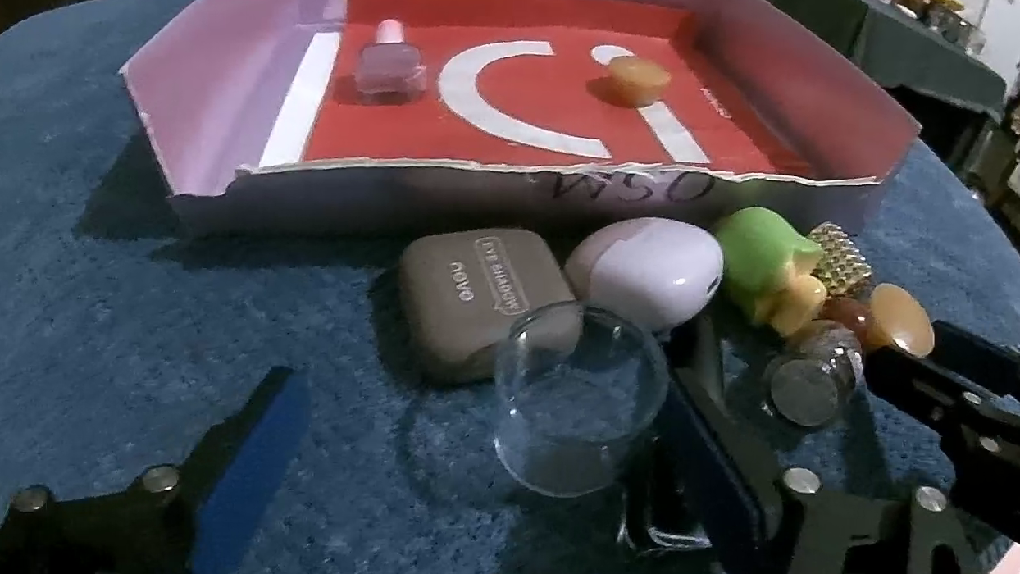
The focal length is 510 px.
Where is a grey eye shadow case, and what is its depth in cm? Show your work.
Position in the image: (475, 298)
Opposite edges: (407, 323), (562, 272)
Size in the image = √((562 − 407)² + (323 − 272)²) = 163 px
True size ≈ 4.9 cm
Depth = focal length × true size / size in the image = 510 × 4.9 / 163 = 15.3 cm
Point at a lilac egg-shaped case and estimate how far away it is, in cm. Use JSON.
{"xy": [647, 270], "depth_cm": 14.0}
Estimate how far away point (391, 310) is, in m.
0.156
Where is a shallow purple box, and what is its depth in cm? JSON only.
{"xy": [237, 44], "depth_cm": 21.6}
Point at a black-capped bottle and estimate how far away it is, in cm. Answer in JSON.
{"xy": [663, 528], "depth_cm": 9.8}
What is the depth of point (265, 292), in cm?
15.5
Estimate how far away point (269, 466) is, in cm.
8.5
